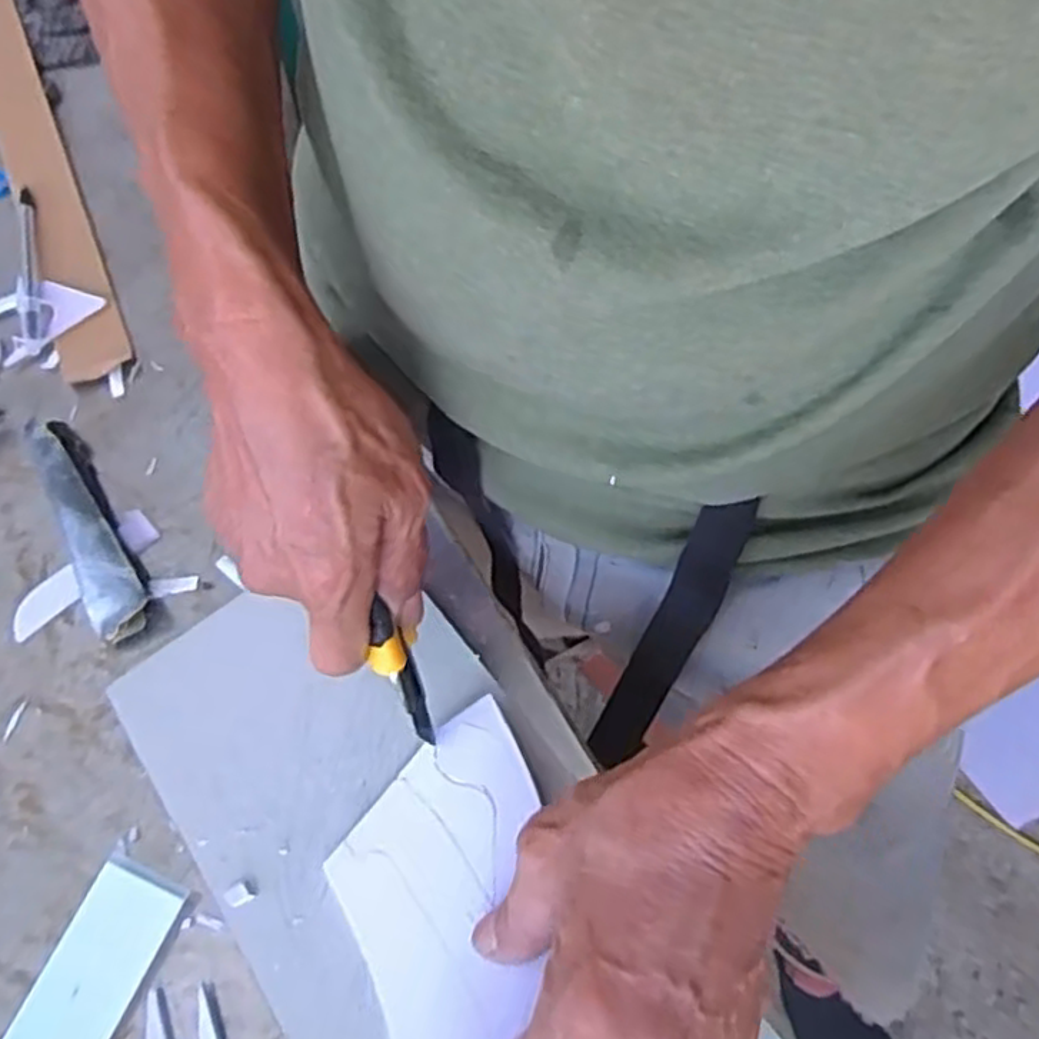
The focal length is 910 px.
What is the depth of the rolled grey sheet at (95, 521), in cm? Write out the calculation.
Edge pixels: (43, 420), (130, 638)
True span ≈ 11.5 cm
Apparent span = √((130 − 43)² + (638 − 420)²) = 235 px
Depth = focal length × true span / apparent span = 910 × 11.5 / 235 = 44.5 cm
